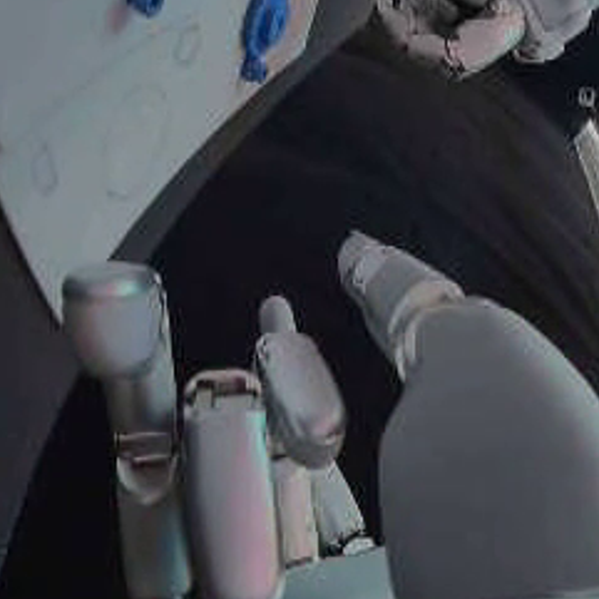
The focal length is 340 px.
Compute the norm of the vector from pixel (162, 45) to pixel (294, 16). Measure in centimetres. 22.1
Now find how far pixel (316, 48) is from pixel (590, 155). Measure in centimetres. 317.4
I want to know how far pixel (316, 48) is from the camera. Measure in centimetres. 49.5
Checking: how far is pixel (162, 45) from my camera right now in centimetres? 18.1
Work out how far pixel (83, 247) is from pixel (587, 70). Measure in centimetres. 358.2
For this image, determine the depth of pixel (587, 70). Measure in centimetres. 200.5
Let me know the depth of pixel (294, 16). Measure in centimetres. 34.1
What distance separates pixel (590, 155) from the camera in centimetres? 219.4
